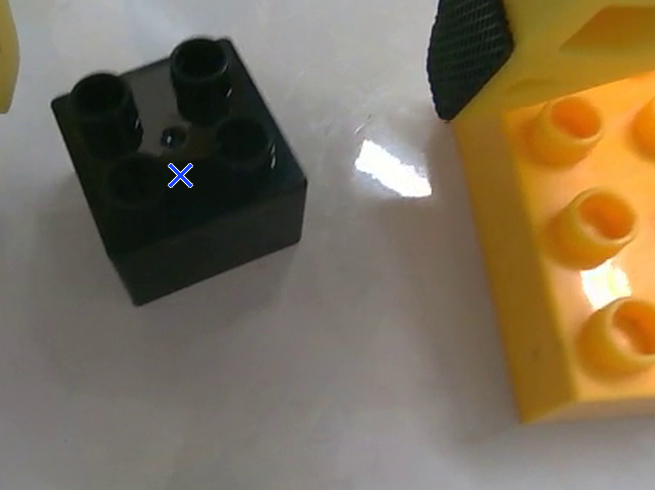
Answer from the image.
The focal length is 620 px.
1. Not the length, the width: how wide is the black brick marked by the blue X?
approximately 31 millimeters
